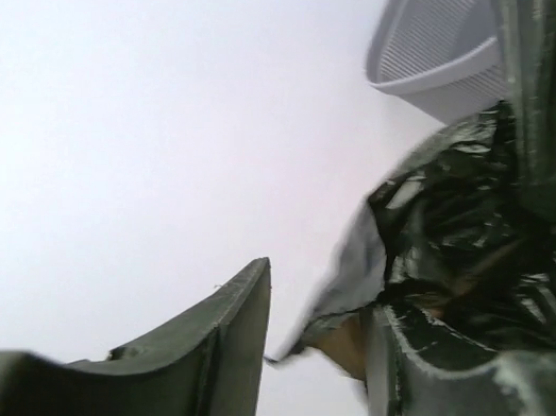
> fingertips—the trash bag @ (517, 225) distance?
6.9 cm
